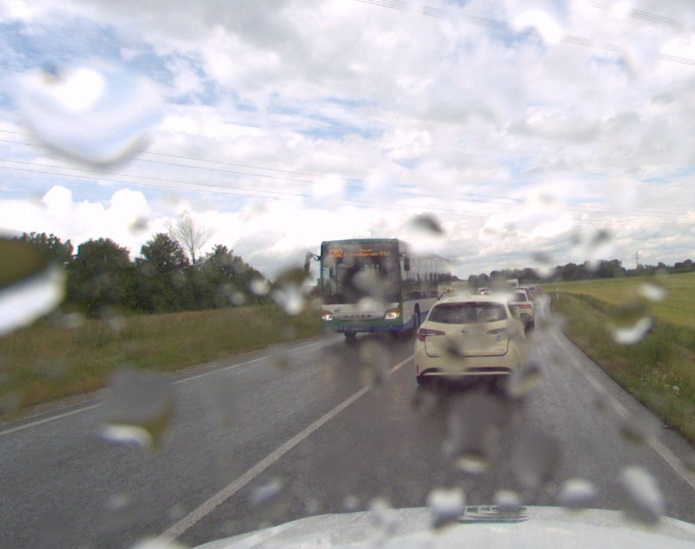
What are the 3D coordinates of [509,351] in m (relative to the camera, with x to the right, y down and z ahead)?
(2.34, 1.09, 8.03)

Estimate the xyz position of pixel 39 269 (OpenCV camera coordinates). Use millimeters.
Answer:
(-36769, -569, 82384)

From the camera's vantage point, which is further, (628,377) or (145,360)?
(145,360)

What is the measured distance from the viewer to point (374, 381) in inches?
392

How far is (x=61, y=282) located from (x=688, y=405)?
280ft

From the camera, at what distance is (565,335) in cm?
1708

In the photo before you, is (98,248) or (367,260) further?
(98,248)

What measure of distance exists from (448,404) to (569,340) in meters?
9.22

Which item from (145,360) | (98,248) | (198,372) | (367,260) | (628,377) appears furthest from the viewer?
(98,248)

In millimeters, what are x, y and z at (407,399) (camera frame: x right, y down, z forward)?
(928, 1788, 8395)

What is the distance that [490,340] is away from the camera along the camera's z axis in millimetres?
8094

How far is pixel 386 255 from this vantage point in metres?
18.3

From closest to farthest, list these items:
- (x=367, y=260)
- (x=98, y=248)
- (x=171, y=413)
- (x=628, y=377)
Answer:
(x=171, y=413) < (x=628, y=377) < (x=367, y=260) < (x=98, y=248)

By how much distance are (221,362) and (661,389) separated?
978cm

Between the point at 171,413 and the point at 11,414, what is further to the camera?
the point at 11,414

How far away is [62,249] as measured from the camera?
85.5 metres

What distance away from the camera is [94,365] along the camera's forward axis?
1501cm

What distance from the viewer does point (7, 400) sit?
388 inches

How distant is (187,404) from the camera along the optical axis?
9.01 meters

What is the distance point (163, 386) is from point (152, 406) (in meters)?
1.94

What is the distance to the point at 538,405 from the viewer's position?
26.0 ft

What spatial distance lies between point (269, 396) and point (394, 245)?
32.6 ft

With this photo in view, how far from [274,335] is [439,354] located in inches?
685
